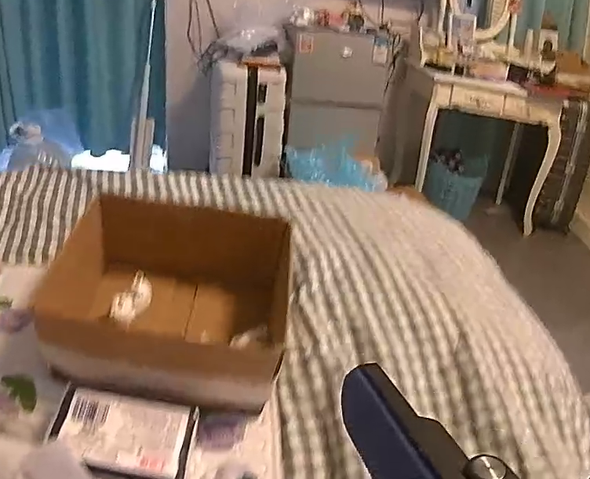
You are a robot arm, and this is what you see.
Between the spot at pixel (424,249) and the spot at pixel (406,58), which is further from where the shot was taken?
The spot at pixel (406,58) is farther.
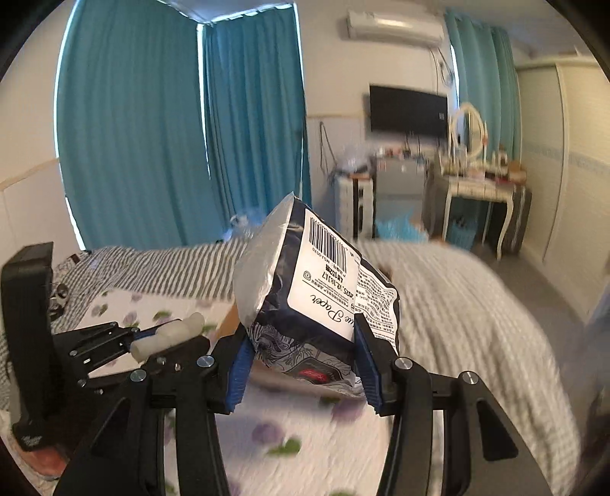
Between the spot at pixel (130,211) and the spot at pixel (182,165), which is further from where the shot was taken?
The spot at pixel (182,165) is farther.
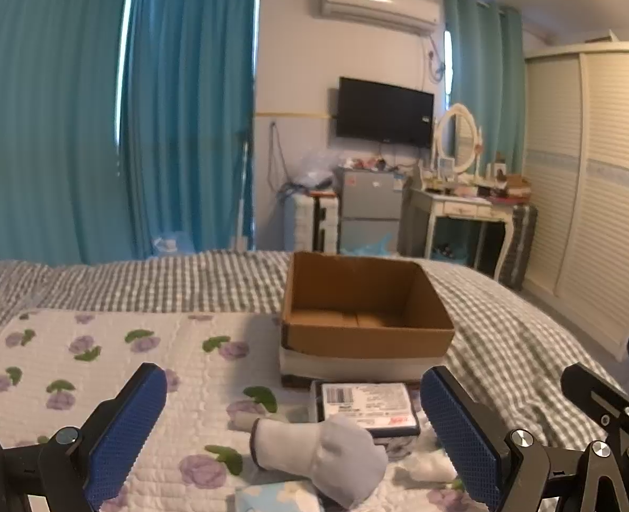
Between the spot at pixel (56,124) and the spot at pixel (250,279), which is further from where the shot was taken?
The spot at pixel (56,124) is farther.
